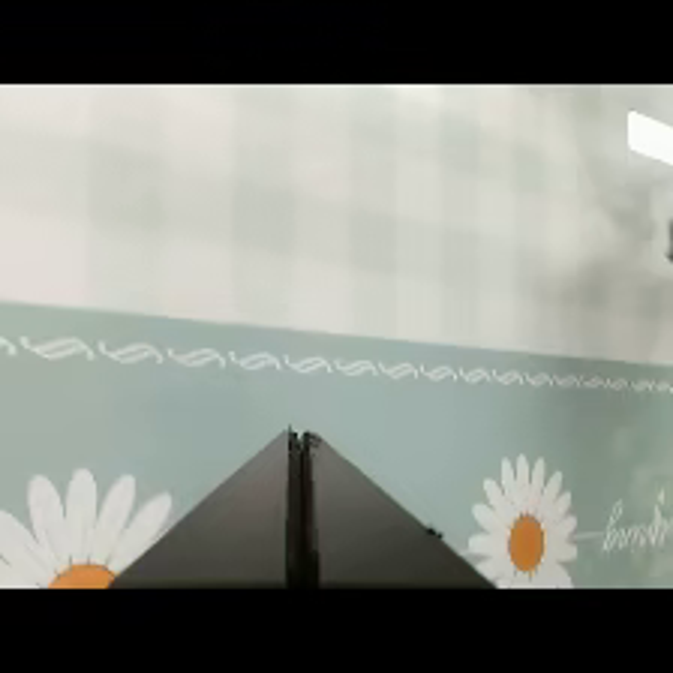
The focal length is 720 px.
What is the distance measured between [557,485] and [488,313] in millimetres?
137

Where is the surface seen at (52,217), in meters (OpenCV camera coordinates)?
(-0.118, -0.059, 0.326)

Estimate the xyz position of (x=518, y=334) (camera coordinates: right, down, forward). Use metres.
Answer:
(0.146, -0.009, 0.514)

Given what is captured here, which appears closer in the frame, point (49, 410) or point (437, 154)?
point (49, 410)

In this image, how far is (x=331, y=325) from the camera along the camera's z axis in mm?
416

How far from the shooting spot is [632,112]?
2.080 feet

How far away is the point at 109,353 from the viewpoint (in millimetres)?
336

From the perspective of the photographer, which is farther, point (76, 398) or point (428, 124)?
point (428, 124)

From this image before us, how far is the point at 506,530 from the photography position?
19.09 inches

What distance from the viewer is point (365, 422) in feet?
1.39

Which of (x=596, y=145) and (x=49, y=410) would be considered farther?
(x=596, y=145)

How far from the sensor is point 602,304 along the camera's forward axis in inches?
22.83

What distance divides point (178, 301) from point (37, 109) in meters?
0.11

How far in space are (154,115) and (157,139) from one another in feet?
0.04

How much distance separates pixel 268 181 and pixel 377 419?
0.15 meters

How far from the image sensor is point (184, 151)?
0.37 metres

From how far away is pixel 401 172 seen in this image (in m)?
0.46

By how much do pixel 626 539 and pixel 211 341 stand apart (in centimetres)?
38.8

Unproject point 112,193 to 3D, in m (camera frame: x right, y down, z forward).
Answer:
(-0.096, -0.074, 0.344)

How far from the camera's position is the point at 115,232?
0.34m

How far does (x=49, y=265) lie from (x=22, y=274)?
1.3cm
